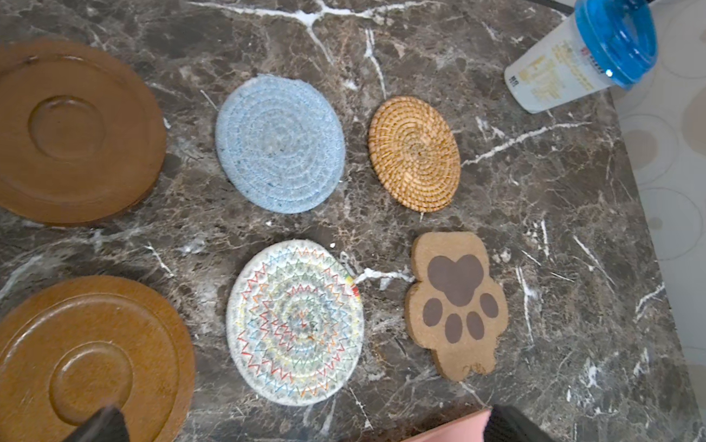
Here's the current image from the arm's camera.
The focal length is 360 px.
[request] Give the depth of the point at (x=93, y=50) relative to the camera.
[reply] ~212 millimetres.
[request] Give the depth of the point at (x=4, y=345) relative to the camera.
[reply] ~164 millimetres.
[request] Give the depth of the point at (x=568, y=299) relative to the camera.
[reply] ~436 millimetres.
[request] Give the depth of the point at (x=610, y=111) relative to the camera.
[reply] ~582 millimetres.
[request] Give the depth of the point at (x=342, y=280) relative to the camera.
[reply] ~281 millimetres.
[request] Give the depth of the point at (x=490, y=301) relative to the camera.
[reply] ~361 millimetres.
